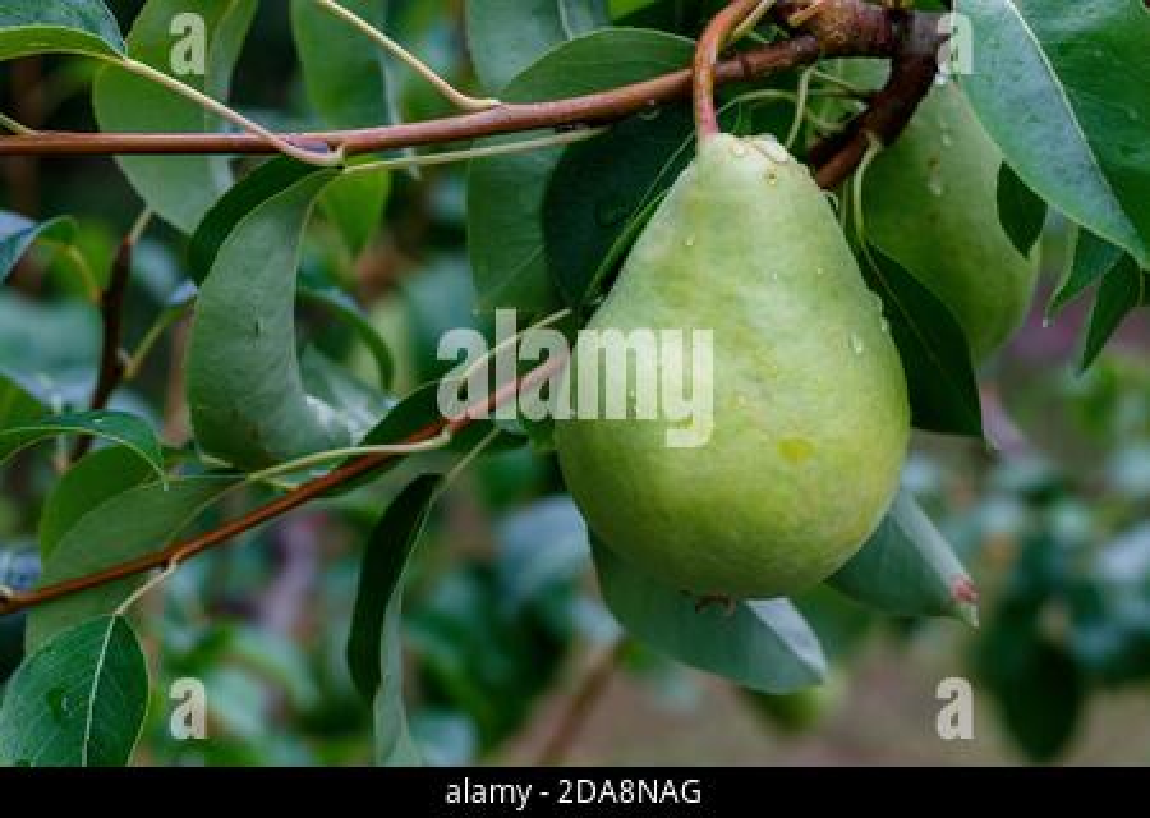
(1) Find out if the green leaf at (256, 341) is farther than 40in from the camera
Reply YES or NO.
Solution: NO.
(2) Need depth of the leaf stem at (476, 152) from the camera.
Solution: Its depth is about 54.8cm.
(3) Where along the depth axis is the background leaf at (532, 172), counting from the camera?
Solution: It's roughly 57.6cm from the lens.
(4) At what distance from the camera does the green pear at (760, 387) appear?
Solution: Its depth is about 49.9cm.
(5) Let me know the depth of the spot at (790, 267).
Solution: Looks like 51.6cm.
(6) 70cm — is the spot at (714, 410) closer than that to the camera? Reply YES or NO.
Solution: YES.
